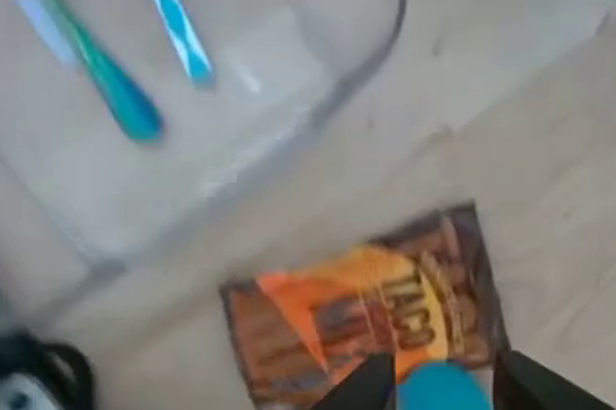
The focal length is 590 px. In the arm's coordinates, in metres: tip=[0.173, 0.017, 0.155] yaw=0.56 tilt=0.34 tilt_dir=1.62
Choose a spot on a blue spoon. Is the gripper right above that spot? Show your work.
Blue spoon: pixel (443, 403)
Going straight down, the gripper lands at: (353, 293)
Gap right in the picture ≈ 0.043 m
Gap up in the picture ≈ -0.053 m
Picture right, in the arm's axes = (cos(yaw), sin(yaw)) = (cos(0.56), sin(0.56)) = (0.847, 0.531)
Picture up, in the arm's axes = (-sin(yaw), cos(yaw)) = (-0.531, 0.847)
Move = gap right · picture right + gap up · picture up = 0.043 · (0.847, 0.531) + (-0.053) · (-0.531, 0.847) = (0.065, -0.022) m
Target = tip + move = (0.173, 0.017) + (0.065, -0.022) = (0.238, -0.005) m
Length of the move = √(0.065² + (-0.022)²) = 0.069 m
Lined up (within 0.02 m)? 0.069 ≥ 0.02, so no
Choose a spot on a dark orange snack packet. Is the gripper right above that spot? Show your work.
Dark orange snack packet: pixel (400, 298)
Going straight down, the gripper lands at: (353, 293)
Gap right in the picture ≈ 0.021 m
Gap up in the picture ≈ -0.002 m
Picture right, in the arm's axes = (cos(yaw), sin(yaw)) = (cos(0.56), sin(0.56)) = (0.847, 0.531)
Picture up, in the arm's axes = (-sin(yaw), cos(yaw)) = (-0.531, 0.847)
Move = gap right · picture right + gap up · picture up = 0.021 · (0.847, 0.531) + (-0.002) · (-0.531, 0.847) = (0.019, 0.009) m
Target = tip + move = (0.173, 0.017) + (0.019, 0.009) = (0.192, 0.026) m
Length of the move = √(0.019² + 0.009²) = 0.021 m
Lined up (within 0.02 m)? 0.021 ≥ 0.02, so no
